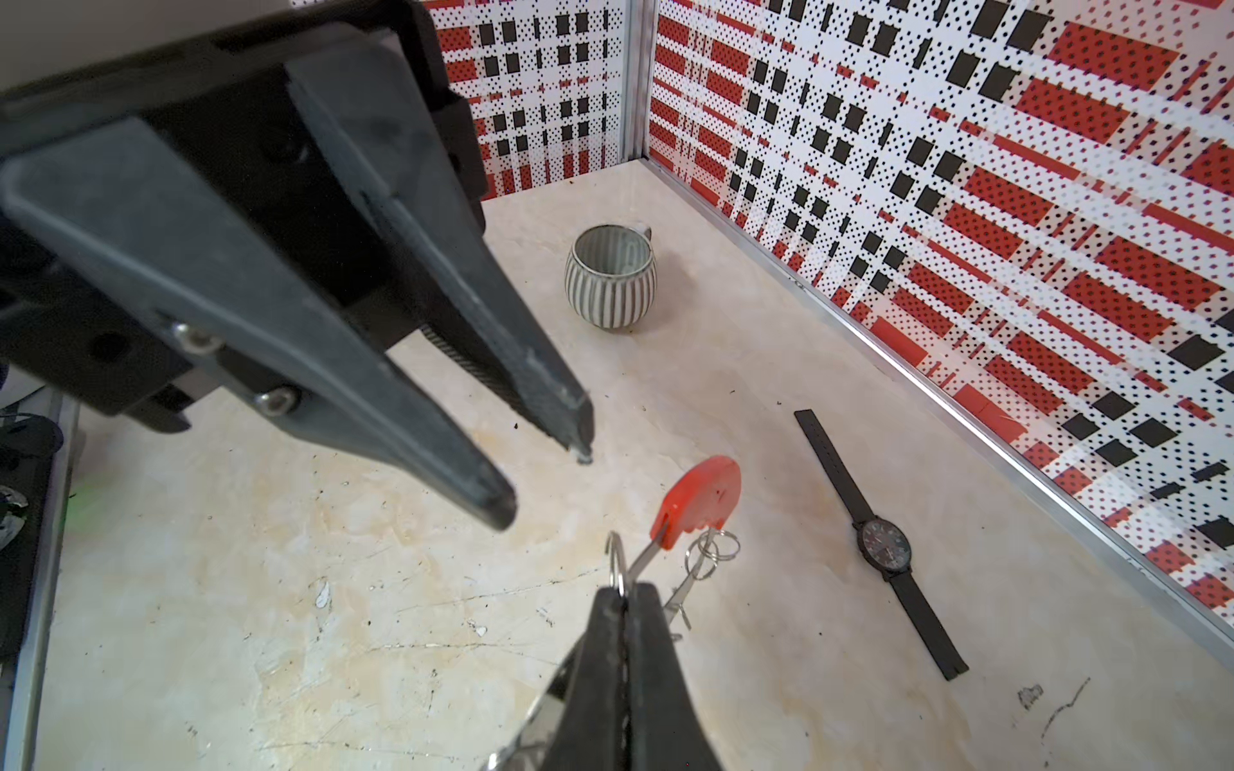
- For someone facing the camera, would it be right to tell them the striped grey cup is on their right compared to the wristwatch?
- Yes.
- Reading the image from its right edge, does the striped grey cup come later than the wristwatch?
- Yes.
- After turning the picture upside down, would the striped grey cup end up nearer the bottom edge than the wristwatch?
- Yes.
- If the robot collected items in top-down order as shown in the photo, which of the striped grey cup or the wristwatch would be collected later?
- The wristwatch.
